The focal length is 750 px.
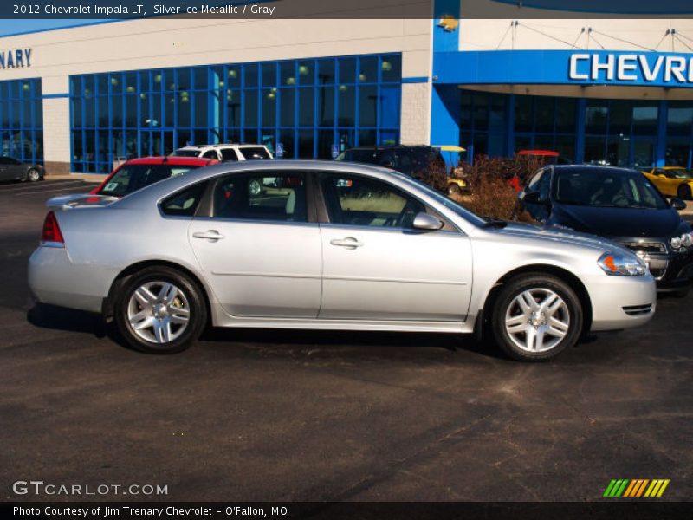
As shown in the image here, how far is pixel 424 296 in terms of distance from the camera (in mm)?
6020

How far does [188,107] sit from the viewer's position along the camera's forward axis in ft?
120

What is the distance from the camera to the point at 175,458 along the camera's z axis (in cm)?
421

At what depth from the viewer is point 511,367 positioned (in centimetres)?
604

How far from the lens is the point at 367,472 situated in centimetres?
405

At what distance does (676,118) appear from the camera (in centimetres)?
3525

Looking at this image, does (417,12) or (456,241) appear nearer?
(456,241)

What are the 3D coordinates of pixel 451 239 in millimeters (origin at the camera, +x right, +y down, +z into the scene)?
(852, -165, 6055)

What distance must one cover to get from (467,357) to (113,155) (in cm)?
3693

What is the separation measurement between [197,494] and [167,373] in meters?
2.10

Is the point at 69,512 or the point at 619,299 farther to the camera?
the point at 619,299

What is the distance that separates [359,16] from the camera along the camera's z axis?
30141 mm

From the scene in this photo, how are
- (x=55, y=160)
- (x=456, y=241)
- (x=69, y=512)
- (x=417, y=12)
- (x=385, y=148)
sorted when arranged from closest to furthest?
(x=69, y=512), (x=456, y=241), (x=385, y=148), (x=417, y=12), (x=55, y=160)

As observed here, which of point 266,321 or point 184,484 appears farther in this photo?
point 266,321

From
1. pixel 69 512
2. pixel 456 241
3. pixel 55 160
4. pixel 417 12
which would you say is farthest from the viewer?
pixel 55 160

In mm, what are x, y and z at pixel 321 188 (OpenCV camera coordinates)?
(-207, -599, 6266)

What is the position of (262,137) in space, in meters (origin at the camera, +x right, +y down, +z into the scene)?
(-3.79, -5.56, 33.94)

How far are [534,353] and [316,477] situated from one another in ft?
9.07

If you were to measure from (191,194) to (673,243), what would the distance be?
550 centimetres

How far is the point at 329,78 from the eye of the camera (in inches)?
1238

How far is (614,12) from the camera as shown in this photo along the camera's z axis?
3328 centimetres

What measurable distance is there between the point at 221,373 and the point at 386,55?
84.1 feet

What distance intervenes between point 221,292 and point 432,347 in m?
1.93
